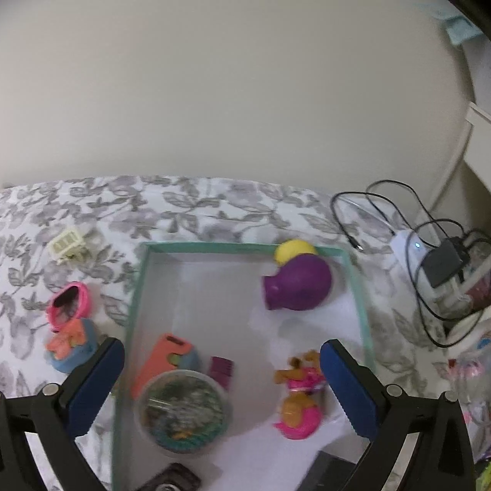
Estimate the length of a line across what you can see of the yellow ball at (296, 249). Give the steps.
True span ≈ 4.1 cm
Edges: (273, 257), (311, 244)
Span in the image = √((311 - 273)² + (257 - 244)²) = 40 px
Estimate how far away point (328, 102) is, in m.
0.262
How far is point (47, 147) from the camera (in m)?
0.363
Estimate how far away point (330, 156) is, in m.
0.335
